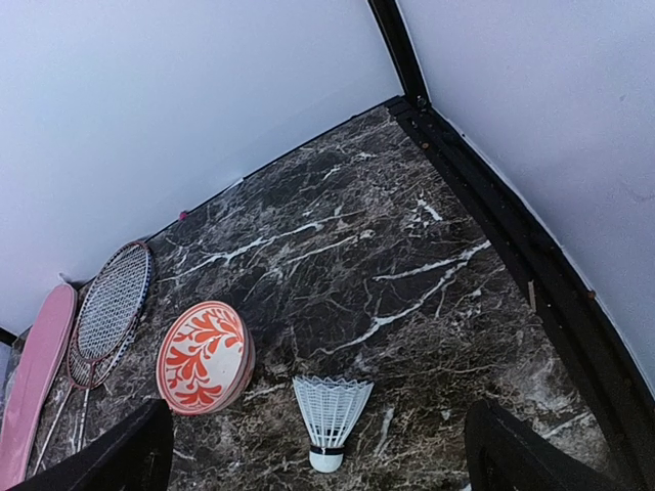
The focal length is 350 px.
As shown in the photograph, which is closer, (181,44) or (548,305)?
(548,305)

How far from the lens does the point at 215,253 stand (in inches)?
18.62

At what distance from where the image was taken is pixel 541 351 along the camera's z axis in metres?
0.227

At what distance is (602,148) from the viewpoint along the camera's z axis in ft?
0.598

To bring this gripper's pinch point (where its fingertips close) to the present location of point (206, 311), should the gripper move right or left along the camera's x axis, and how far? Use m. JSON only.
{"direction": "left", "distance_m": 0.114}

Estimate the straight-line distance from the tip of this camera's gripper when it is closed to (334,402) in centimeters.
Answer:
15.8

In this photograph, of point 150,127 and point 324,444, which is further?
point 150,127

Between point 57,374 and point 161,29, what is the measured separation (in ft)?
2.031

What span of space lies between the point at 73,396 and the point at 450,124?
74.0 centimetres

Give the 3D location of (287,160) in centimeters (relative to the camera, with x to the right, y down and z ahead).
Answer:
(-4.7, -13.1, 52.2)

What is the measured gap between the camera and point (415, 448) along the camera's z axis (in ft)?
0.761

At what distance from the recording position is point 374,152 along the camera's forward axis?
442mm

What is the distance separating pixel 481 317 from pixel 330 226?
20.1 centimetres

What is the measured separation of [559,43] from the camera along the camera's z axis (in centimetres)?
16.9

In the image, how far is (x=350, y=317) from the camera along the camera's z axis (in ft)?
1.066

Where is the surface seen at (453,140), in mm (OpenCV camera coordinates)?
(178, -138, 421)

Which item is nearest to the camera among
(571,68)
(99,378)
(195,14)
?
(571,68)

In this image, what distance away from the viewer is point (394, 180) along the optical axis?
0.399 m

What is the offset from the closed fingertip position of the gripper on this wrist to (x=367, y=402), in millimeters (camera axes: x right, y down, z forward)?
(41, 78, 177)

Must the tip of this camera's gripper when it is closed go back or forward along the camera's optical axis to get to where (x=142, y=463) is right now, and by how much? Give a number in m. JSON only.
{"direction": "back", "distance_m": 0.017}

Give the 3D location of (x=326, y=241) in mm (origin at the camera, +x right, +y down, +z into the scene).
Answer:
(10, -5, 391)

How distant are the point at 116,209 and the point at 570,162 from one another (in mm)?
664

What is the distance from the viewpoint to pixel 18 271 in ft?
1.958

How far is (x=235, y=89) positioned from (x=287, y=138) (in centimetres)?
11.8

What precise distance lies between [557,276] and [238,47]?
47.1cm

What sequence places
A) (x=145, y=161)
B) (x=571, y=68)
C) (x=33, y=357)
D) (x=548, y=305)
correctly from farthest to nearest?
(x=33, y=357) > (x=145, y=161) > (x=548, y=305) > (x=571, y=68)

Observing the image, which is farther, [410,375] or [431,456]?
[410,375]
